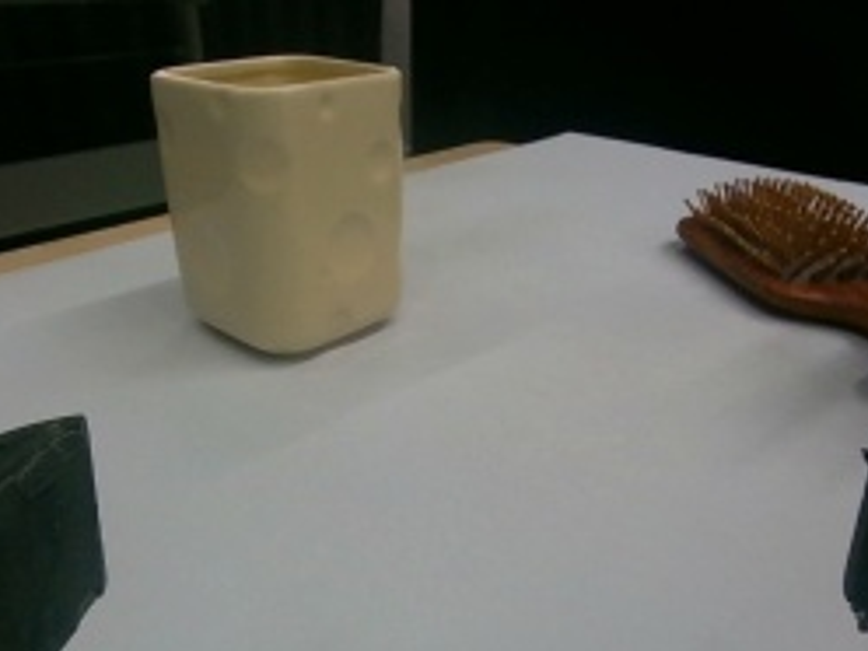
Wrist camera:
1. A caption banner slides in from one edge of the photo. From which edge, bottom or top, must it come to cover the hairbrush before the cream square cup?
bottom
2. If the image were mirrored left-to-right, which side would the cream square cup be on relative to the hairbrush, right or left?
right
3. In 'from the camera, the cream square cup is on the ___ of the hairbrush', which option is correct, left or right?
left
